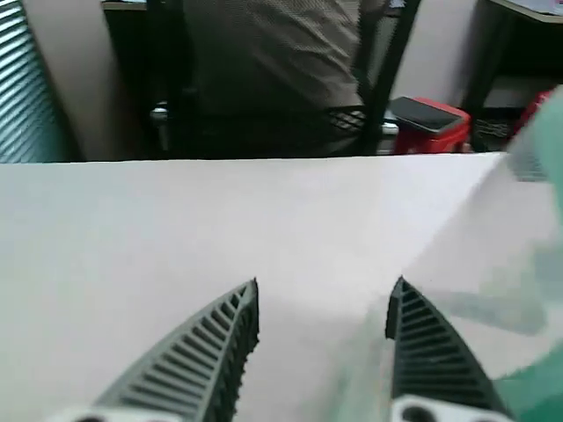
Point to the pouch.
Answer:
[520, 264]

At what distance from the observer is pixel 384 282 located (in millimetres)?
341

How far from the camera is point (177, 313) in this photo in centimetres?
31.1

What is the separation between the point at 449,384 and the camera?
8.7 centimetres
